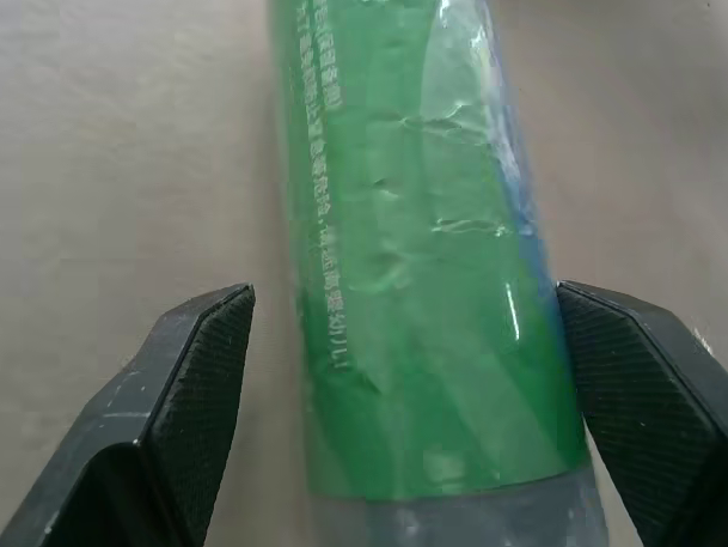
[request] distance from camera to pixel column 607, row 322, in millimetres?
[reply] ~80 mm
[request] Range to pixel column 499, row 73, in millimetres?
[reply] ~98 mm
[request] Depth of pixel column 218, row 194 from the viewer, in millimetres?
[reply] ~120 mm
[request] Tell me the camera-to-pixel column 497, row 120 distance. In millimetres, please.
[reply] ~91 mm
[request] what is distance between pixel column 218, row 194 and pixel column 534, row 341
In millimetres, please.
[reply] ~83 mm
